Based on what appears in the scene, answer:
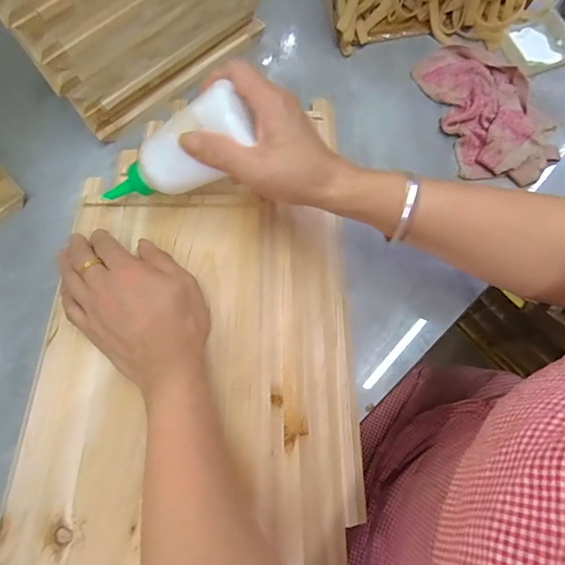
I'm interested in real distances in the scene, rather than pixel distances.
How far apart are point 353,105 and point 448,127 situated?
11.8 cm

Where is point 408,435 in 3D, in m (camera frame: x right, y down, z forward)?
(0.145, 0.176, 0.456)

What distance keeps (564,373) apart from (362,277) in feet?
0.69

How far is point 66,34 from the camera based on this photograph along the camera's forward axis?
1.177ft

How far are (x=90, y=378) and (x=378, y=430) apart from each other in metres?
0.32

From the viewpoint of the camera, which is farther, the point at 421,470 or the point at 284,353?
the point at 421,470

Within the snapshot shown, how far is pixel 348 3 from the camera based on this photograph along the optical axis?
476mm

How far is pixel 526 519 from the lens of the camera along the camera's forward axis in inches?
6.77

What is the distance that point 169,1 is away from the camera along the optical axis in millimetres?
400

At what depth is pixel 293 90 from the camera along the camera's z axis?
50.8 cm

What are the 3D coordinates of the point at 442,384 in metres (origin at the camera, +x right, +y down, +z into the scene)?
(0.194, 0.124, 0.480)

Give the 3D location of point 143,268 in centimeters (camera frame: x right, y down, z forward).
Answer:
(-11.2, -1.1, 31.7)

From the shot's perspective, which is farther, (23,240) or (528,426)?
(23,240)

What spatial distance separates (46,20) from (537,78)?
53.9 centimetres

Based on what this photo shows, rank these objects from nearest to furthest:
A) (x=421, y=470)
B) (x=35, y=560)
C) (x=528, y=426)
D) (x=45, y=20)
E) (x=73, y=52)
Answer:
(x=528, y=426)
(x=35, y=560)
(x=45, y=20)
(x=73, y=52)
(x=421, y=470)

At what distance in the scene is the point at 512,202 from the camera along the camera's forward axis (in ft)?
1.01

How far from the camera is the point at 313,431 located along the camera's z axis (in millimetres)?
346

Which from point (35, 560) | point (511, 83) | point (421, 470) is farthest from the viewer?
point (511, 83)

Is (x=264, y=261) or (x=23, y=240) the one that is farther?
(x=23, y=240)

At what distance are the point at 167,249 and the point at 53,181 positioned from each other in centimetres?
21.8

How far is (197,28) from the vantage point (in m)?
0.46

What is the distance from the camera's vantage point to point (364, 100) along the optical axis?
19.65 inches

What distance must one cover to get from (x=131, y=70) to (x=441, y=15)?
391 millimetres
